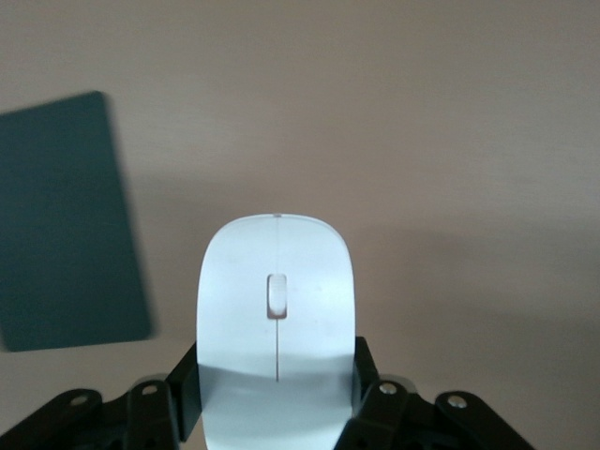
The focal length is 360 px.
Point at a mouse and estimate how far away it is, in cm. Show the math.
Pixel: (276, 330)
Endpoints: (197, 331), (354, 331)
Size in pixels = 354 - 197 = 157 px
True size ≈ 5.6 cm
Distance from the camera = focal length × true size / size in pixels = 360 × 5.6 / 157 = 12.8 cm
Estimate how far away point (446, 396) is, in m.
0.11
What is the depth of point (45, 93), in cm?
29.3
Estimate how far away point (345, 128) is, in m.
0.26
